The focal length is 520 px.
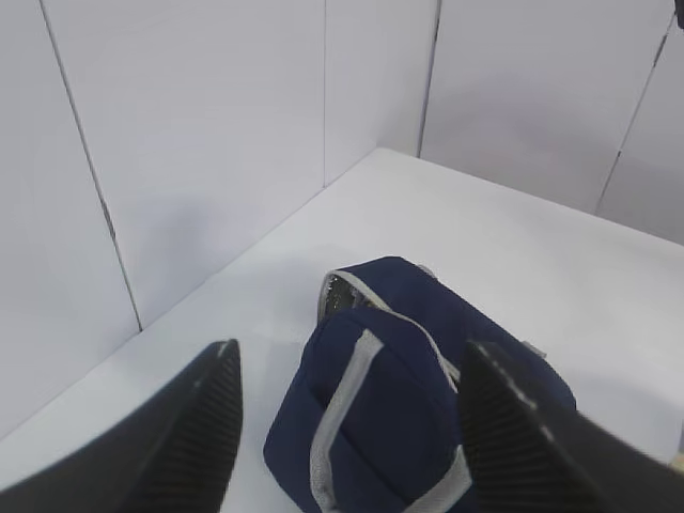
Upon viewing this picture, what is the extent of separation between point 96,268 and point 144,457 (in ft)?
1.73

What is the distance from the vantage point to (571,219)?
866mm

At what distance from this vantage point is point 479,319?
41.6cm

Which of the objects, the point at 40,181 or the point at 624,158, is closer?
the point at 40,181

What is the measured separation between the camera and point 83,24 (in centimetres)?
43.0

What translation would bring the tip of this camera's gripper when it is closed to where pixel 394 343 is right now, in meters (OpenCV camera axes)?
(0.034, 0.041, 0.243)

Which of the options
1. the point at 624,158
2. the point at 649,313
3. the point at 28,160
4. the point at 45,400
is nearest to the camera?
the point at 28,160

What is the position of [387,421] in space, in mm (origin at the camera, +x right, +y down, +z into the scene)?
(31, 127, 366)

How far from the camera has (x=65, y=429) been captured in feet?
1.79

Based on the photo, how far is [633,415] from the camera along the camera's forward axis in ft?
1.91

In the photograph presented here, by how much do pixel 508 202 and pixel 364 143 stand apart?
273mm

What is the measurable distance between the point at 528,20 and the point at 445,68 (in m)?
0.18

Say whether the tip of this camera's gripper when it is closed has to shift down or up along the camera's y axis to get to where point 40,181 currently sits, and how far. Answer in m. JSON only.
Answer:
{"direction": "up", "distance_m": 0.081}

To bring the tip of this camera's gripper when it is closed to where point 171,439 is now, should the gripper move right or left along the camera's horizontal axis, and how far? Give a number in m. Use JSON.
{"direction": "left", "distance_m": 0.027}

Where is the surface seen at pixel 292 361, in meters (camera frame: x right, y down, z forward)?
(-0.059, 0.145, 0.621)

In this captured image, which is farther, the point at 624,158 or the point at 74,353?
the point at 624,158

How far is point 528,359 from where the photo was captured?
0.38 m

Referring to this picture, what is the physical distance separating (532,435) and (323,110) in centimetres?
75.0

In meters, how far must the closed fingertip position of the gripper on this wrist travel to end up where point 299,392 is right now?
0.34

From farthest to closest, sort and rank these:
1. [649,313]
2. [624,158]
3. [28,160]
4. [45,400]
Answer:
[624,158]
[649,313]
[45,400]
[28,160]

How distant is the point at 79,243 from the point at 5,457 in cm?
22.4

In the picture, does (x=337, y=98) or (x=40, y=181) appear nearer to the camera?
(x=40, y=181)

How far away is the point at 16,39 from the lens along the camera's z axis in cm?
39.2

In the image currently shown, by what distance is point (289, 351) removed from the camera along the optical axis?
2.079 ft

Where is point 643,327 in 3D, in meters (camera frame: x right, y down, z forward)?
(0.390, 0.115, 0.686)

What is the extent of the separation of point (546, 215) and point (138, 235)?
25.03 inches

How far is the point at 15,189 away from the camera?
1.441 ft
